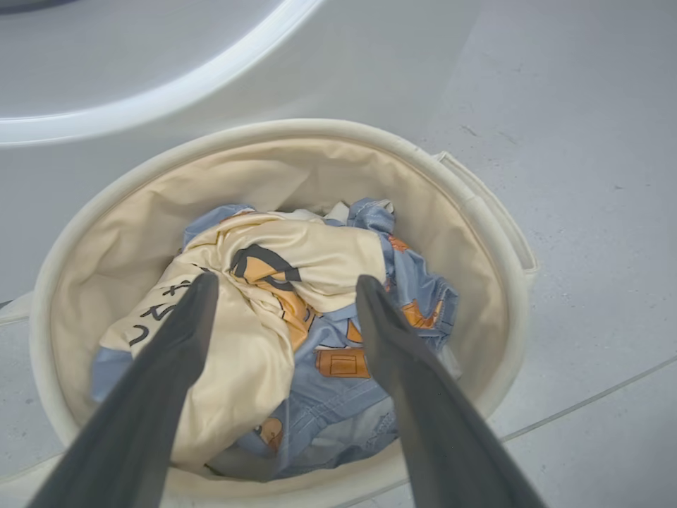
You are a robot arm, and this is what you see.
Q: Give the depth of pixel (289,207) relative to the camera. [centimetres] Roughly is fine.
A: About 36 cm
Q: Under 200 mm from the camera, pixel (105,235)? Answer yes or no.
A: No
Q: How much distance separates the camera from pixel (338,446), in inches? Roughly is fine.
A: About 10 in
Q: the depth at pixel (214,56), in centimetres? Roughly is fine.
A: About 23 cm
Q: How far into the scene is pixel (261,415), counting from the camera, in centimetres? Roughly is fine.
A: About 22 cm
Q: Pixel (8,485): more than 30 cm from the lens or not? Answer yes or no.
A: No
